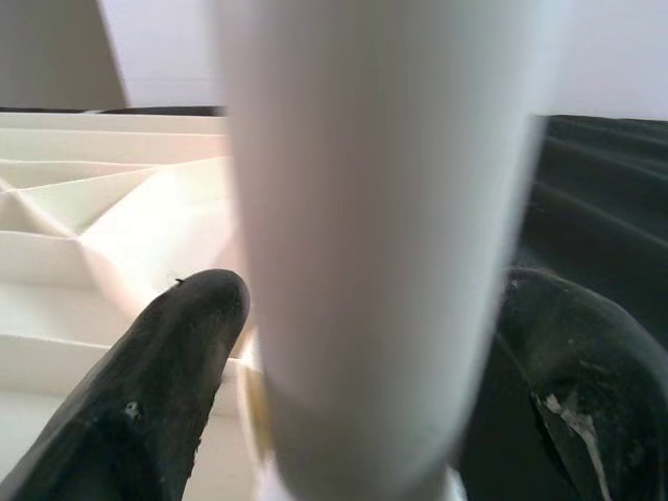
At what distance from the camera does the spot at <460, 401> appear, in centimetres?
7.2 centimeters
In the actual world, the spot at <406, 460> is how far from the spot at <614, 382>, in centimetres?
3.3 centimeters
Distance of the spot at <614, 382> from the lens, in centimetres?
6.0 centimeters
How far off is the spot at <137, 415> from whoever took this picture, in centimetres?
5.8 centimeters
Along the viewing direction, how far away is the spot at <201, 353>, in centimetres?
7.2 centimeters
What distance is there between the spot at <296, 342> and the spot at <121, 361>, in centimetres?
2.6 centimeters
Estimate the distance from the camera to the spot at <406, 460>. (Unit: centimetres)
6.8 centimeters
